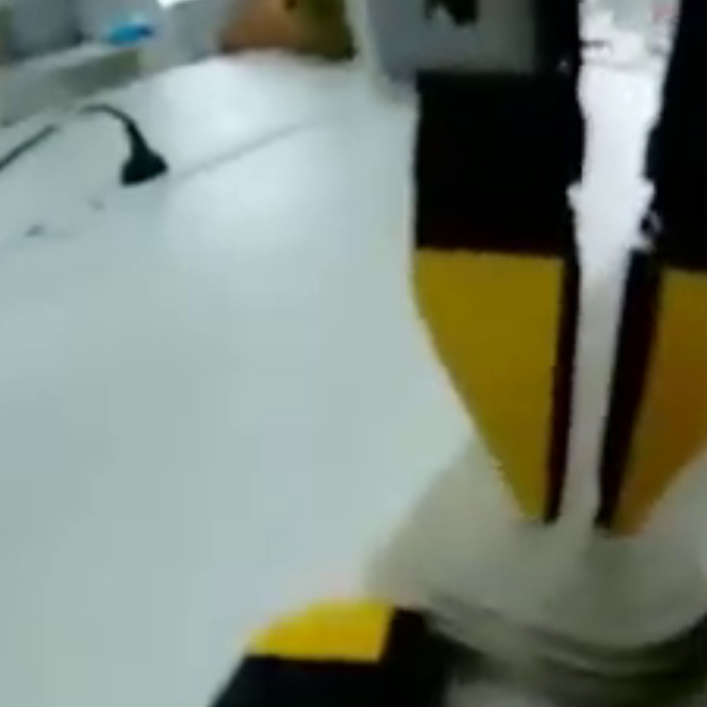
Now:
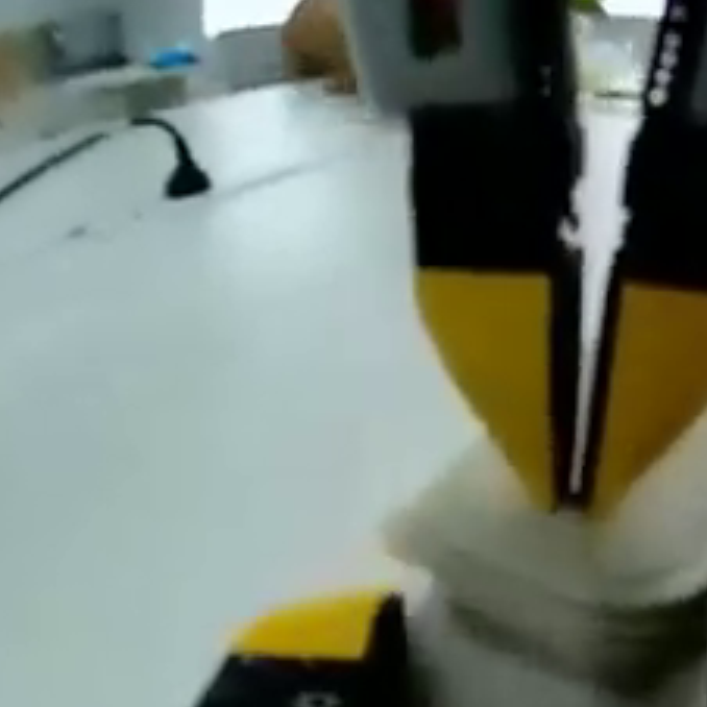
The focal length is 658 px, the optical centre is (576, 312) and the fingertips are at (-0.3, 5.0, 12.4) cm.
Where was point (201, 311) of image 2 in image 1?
[162, 307]
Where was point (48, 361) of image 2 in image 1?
[13, 376]
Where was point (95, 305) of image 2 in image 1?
[56, 310]
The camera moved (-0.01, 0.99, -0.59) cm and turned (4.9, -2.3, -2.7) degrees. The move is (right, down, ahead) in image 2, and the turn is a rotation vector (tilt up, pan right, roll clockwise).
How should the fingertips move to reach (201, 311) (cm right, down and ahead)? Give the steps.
Same point in image 1: (162, 307)
Lens distortion: too large to triangulate
Estimated depth ≈ 23.8 cm
Right of the camera ≈ -15.3 cm
Down from the camera ≈ 0.0 cm
From the fingertips = (right, down, depth) - fingertips = (-15.3, 0.0, 23.8) - (-0.3, 5.0, 12.4) = (-15.0, -5.0, 11.4) cm
Between the fingers? no
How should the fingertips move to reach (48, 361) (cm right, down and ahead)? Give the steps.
Same point in image 1: (13, 376)
Lens distortion: too large to triangulate
Estimated depth ≈ 18.9 cm
Right of the camera ≈ -20.0 cm
Down from the camera ≈ 1.9 cm
From the fingertips = (right, down, depth) - fingertips = (-20.0, 1.9, 18.9) - (-0.3, 5.0, 12.4) = (-19.7, -3.1, 6.5) cm
Between the fingers? no
